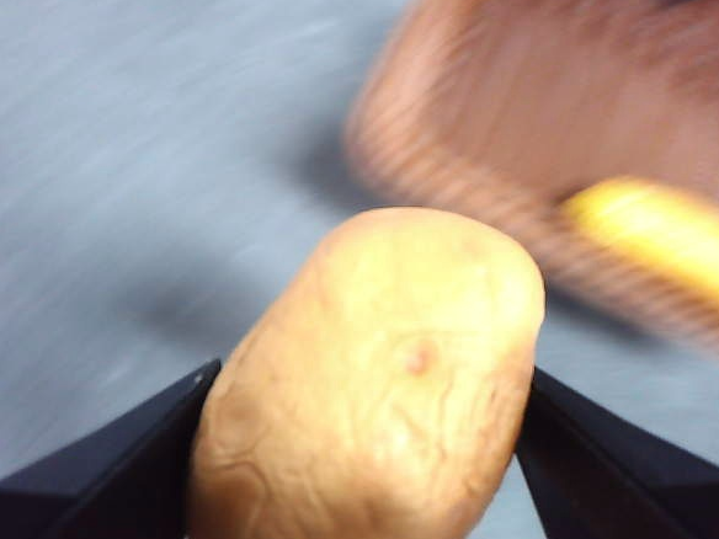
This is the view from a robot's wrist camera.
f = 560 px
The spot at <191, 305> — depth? Around 38.7 cm.
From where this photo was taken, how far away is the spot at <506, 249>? Roughly 10.6 cm.
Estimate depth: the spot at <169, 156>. The camera is 43.8 cm from the spot at <169, 156>.
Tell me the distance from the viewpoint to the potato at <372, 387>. The camera is 8.8 cm from the potato at <372, 387>.
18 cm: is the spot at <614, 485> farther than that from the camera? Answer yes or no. no
